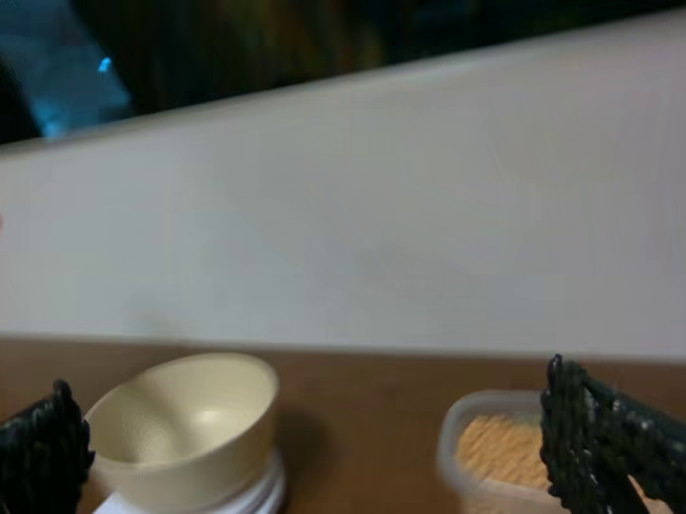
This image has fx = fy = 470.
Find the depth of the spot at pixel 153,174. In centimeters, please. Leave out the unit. 69.8
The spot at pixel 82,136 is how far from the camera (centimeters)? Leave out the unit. 72.7
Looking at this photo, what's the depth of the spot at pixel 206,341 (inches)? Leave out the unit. 29.7
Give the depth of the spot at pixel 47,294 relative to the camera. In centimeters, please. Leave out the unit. 83.4
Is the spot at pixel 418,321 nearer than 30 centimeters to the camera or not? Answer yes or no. no
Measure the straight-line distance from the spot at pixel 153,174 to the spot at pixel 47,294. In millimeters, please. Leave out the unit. 362
